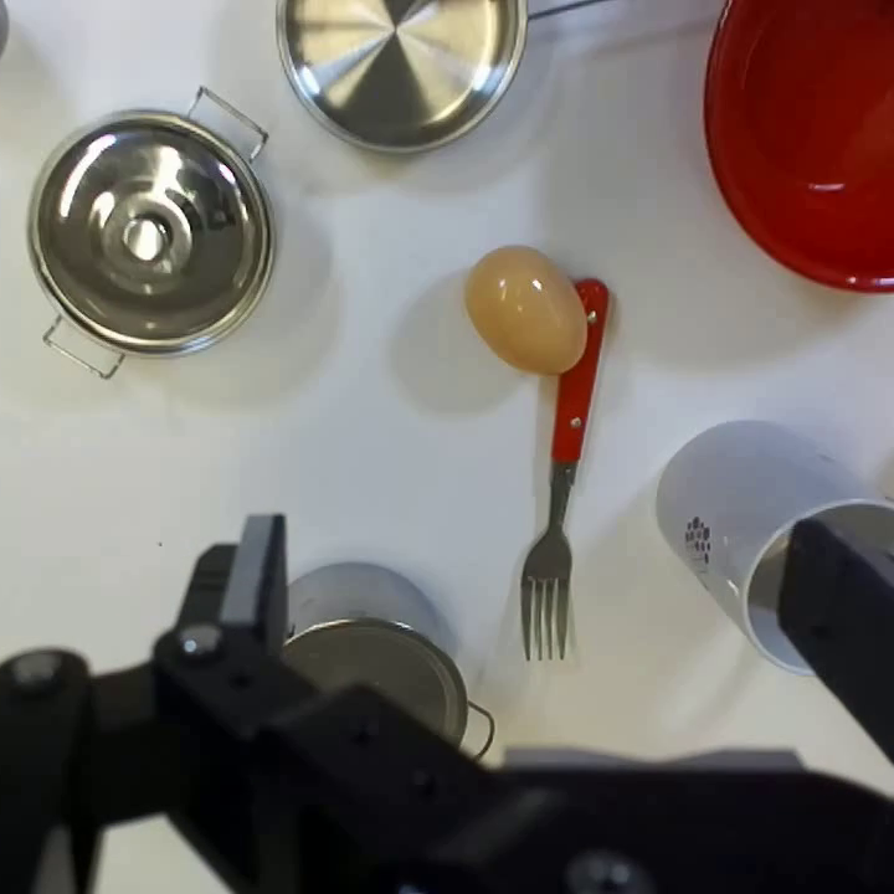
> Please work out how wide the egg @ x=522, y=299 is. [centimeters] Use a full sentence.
Width-wise, the egg @ x=522, y=299 comes in at 6.1 cm.
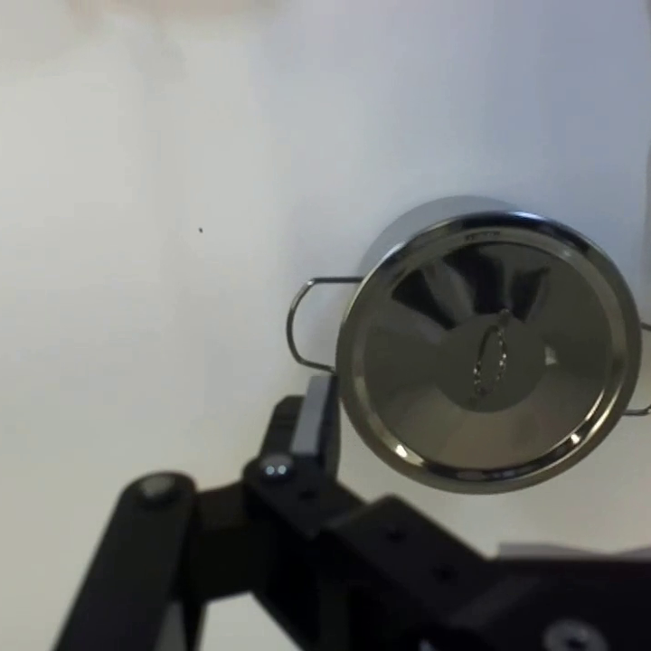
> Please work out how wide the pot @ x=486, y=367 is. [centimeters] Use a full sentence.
Width-wise, the pot @ x=486, y=367 comes in at 10.0 cm.
